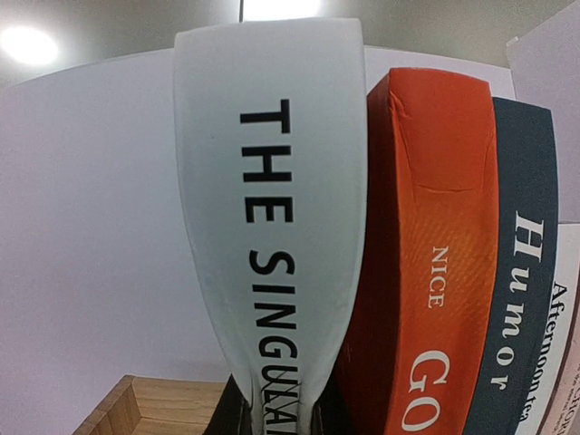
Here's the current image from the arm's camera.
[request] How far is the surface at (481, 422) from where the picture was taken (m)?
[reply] 0.097 metres
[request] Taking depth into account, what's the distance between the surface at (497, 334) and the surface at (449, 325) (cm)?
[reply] 3.2 centimetres
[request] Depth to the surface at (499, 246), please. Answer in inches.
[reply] 3.7 inches
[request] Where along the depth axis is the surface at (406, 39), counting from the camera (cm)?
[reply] 45.7 centimetres
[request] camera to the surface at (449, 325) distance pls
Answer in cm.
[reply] 8.8 centimetres
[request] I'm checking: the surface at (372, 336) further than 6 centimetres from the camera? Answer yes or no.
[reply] Yes
